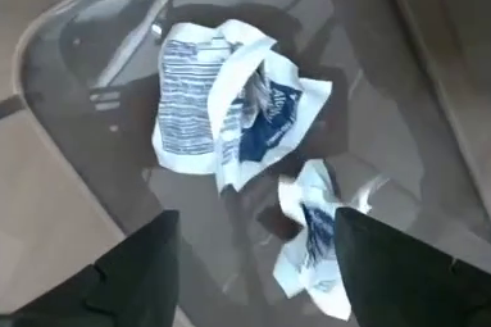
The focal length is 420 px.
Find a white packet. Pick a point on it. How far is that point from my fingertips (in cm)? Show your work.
Where the fingertips would meet: at (254, 222), depth ≈ 11.0 cm
White packet: at (240, 107), depth ≈ 12.2 cm
Forward = object depth - fingertip depth = 12.2 - 11.0 = 1.2 cm
Right of the fingertips ≈ -0.3 cm
Down from the fingertips ≈ -3.2 cm
Straight-line distance = √(forward² + right² + down²) = √(1.2² + (-0.3)² + (-3.2)²) = 3.4 cm
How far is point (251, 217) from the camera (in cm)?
15.1
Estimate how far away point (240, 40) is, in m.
0.119
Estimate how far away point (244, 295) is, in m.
0.162
